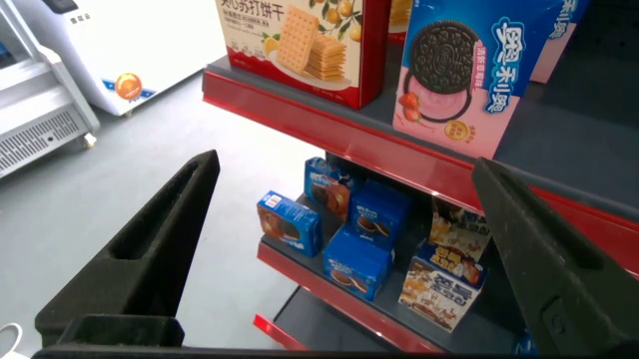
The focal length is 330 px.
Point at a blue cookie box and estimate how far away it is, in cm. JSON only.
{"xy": [380, 203], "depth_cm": 65.3}
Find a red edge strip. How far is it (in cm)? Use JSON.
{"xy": [263, 323], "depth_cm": 94.7}
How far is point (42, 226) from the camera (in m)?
1.328
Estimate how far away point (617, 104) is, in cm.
27.4
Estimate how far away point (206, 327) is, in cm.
107.2
